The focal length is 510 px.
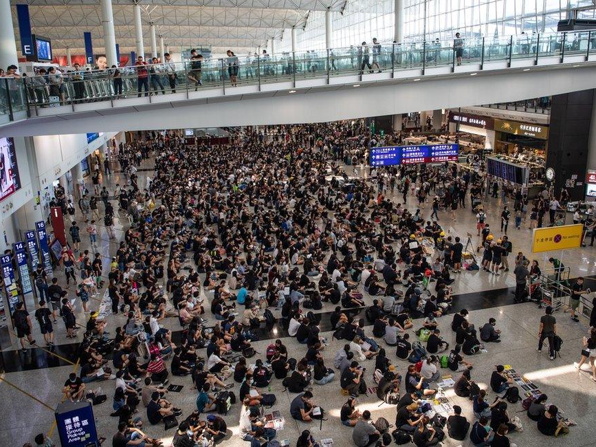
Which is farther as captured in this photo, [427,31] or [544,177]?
[427,31]

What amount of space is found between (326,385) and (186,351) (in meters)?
3.29

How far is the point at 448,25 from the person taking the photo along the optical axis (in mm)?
37513

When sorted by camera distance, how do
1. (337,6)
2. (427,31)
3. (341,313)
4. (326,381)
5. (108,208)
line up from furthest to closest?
1. (337,6)
2. (427,31)
3. (108,208)
4. (341,313)
5. (326,381)

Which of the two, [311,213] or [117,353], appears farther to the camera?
[311,213]

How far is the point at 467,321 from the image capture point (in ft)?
42.7

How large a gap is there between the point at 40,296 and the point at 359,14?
44.2 metres

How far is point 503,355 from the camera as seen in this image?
12035 millimetres

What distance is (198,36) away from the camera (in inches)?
3043

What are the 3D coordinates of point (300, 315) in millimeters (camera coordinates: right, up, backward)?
(76, -2471, -13822)

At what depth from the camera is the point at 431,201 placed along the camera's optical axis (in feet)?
92.6

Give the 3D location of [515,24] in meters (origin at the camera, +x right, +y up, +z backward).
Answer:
(13.78, 12.59, -32.17)

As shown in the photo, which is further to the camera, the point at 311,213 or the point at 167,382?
the point at 311,213

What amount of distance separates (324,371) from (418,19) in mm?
37001

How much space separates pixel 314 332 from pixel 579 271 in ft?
33.0

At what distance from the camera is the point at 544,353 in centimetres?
1208

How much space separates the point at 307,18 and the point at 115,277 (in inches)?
2225

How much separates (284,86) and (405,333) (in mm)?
9800

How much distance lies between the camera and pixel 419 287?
1591 cm

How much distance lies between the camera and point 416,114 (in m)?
54.7

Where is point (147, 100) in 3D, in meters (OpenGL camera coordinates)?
(-5.14, 4.21, -17.65)

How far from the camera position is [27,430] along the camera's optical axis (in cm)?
1010

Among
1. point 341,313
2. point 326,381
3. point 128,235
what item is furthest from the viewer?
point 128,235
